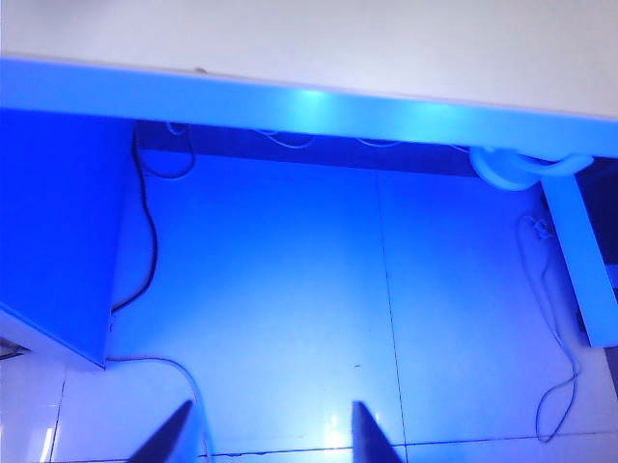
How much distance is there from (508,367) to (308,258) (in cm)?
29.0

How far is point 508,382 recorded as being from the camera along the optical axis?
55.2 cm

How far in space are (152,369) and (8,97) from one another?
0.387m

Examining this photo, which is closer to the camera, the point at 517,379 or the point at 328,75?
the point at 328,75

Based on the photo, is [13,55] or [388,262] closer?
[13,55]

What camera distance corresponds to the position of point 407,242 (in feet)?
1.976

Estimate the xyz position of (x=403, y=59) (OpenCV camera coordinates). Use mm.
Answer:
(32, -66, 166)

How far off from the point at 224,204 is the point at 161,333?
6.93 inches

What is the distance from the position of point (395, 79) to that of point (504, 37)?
0.060m

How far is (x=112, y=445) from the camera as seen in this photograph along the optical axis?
0.434m

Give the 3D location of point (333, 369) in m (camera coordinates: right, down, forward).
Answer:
(0.019, 0.159, 0.509)

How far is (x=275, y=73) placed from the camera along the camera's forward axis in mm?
150

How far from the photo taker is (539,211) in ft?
2.206

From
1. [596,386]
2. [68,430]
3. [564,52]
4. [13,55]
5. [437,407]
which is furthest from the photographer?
[596,386]

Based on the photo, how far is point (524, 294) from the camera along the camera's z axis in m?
0.608

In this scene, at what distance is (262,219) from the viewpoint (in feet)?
1.870

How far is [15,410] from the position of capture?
43.3 cm

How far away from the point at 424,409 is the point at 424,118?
43.8cm

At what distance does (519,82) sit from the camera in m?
0.175

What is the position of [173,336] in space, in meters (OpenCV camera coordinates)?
(-0.160, 0.115, 0.488)

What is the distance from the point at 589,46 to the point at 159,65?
0.596 ft

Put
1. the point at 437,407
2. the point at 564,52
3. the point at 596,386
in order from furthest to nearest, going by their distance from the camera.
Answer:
1. the point at 596,386
2. the point at 437,407
3. the point at 564,52

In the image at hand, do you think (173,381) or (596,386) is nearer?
(173,381)
